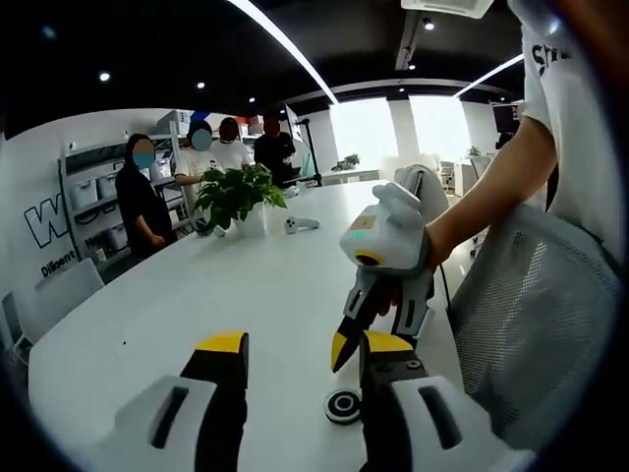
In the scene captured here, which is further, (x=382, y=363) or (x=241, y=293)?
(x=241, y=293)

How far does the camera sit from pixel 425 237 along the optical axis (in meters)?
0.177

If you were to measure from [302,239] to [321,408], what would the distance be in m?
0.542

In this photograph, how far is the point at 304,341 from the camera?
0.276 metres

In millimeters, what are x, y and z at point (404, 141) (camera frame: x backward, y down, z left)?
(-4685, -2610, -2514)

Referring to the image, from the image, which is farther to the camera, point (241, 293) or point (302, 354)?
point (241, 293)

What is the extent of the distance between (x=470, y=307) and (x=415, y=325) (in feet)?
0.482

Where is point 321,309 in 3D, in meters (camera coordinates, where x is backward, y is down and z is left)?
(-0.340, 0.119, -0.020)

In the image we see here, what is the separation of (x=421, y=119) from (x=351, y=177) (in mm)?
3184

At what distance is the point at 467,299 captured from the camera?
0.232m

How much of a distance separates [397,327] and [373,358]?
11.3 centimetres

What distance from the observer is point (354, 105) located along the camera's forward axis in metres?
4.765

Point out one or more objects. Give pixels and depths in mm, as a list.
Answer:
- potted plant (237, 191): 721 mm
- wheel (344, 404): 155 mm

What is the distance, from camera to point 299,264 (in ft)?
1.697

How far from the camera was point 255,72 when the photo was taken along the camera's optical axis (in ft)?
10.079

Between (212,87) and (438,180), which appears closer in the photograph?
(438,180)

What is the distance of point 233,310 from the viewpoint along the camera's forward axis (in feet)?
1.221

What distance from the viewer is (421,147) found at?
4.584 metres
